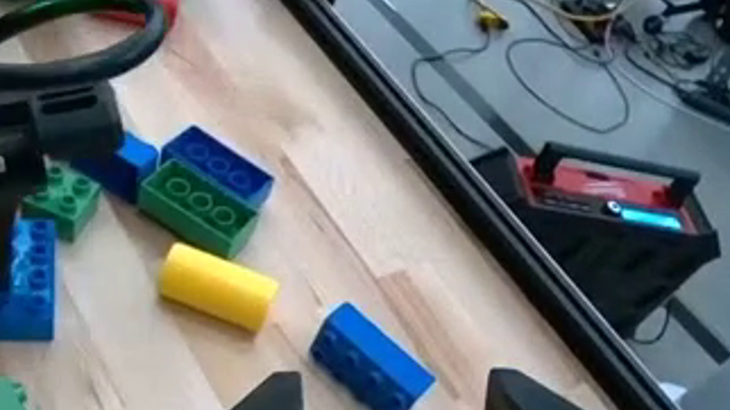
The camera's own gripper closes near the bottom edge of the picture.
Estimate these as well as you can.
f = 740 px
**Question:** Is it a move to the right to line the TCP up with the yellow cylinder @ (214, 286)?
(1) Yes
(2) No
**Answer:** 2

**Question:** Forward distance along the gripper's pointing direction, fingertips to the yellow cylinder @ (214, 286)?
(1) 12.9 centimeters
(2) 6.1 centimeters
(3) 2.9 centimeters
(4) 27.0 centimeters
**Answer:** 4

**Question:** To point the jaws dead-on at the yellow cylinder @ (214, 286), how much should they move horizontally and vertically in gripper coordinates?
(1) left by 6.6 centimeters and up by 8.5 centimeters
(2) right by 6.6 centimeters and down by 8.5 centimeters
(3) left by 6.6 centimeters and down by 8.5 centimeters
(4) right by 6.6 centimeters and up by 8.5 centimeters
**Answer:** 3

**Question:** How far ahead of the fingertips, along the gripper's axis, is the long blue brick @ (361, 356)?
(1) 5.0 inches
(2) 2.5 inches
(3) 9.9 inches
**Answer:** 3

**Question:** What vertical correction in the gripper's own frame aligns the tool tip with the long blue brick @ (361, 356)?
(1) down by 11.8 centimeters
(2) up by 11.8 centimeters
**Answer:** 1

